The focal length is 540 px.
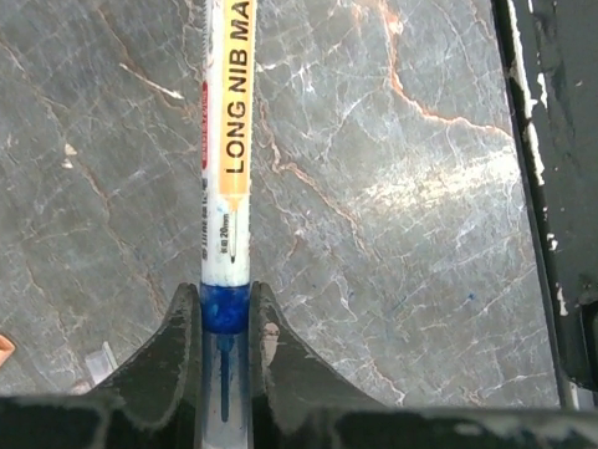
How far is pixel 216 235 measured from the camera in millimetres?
118

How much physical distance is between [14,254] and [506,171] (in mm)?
251

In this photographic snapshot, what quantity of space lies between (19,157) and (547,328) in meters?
0.282

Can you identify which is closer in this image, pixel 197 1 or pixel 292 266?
pixel 197 1

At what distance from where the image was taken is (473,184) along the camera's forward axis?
0.271 meters

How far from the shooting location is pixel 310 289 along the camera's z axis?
10.94 inches

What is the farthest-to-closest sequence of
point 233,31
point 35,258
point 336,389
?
point 35,258, point 233,31, point 336,389

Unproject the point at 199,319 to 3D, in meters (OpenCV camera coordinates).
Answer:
(-0.021, 0.020, 0.113)

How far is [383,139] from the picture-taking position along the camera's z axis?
26.3 centimetres

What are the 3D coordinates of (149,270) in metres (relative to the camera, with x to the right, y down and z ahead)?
(-0.077, 0.024, 0.271)

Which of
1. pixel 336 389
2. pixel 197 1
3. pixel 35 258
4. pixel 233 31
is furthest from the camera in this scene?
pixel 35 258

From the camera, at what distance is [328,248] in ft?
0.898

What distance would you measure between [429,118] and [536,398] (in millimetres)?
159

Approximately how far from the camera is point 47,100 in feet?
0.820

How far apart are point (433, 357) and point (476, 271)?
0.050 m

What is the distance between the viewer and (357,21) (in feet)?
0.823

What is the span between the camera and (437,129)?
264 millimetres

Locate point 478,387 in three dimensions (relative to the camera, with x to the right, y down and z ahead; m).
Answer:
(0.093, 0.086, 0.295)

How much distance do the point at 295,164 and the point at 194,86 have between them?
6.1 centimetres

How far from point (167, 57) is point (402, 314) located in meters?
0.173

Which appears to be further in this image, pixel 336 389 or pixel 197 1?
pixel 197 1

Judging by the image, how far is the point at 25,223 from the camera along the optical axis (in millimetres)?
262
